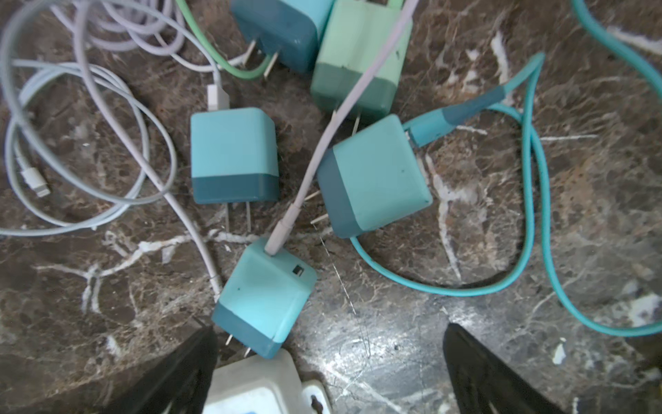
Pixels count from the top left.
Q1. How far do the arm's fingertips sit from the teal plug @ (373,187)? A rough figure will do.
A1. roughly 6 centimetres

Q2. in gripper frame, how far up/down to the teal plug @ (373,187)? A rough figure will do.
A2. up by 5 centimetres

